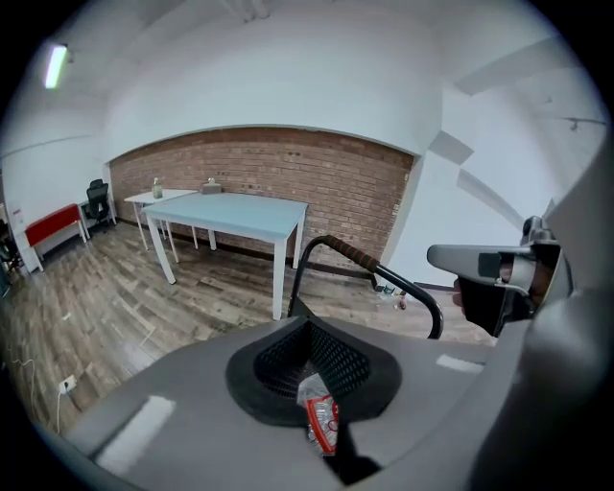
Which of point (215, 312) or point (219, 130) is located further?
point (219, 130)

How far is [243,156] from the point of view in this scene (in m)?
1.22

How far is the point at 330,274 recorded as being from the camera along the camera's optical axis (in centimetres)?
163.7

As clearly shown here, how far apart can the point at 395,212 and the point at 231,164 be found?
1726 mm

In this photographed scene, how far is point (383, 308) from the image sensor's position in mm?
1263

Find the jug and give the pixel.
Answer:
[157, 191]

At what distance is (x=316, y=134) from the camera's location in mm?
1075

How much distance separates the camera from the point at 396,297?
54.97 inches

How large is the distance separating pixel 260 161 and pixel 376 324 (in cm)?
183.2

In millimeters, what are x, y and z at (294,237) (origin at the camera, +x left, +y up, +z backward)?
(139, 96, -1534)

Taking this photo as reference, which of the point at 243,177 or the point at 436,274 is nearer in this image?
the point at 243,177

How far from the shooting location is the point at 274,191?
1.34 metres

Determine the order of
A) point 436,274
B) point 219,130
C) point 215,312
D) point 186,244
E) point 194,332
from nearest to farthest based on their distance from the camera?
point 194,332
point 215,312
point 219,130
point 436,274
point 186,244

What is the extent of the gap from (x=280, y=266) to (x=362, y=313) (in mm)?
926

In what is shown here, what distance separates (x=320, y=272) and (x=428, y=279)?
1433mm

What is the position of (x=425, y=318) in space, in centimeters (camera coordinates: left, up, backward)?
(-123.2, -75.8, -115.6)

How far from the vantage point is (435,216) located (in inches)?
41.25

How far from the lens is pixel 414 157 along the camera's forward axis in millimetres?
1018
